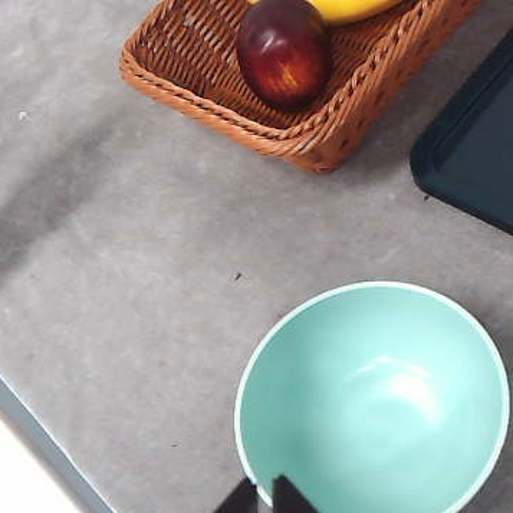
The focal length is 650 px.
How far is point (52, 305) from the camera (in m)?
0.453
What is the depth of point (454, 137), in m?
0.384
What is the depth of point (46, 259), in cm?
47.5
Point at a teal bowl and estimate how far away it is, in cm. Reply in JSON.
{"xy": [372, 394], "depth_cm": 33.7}
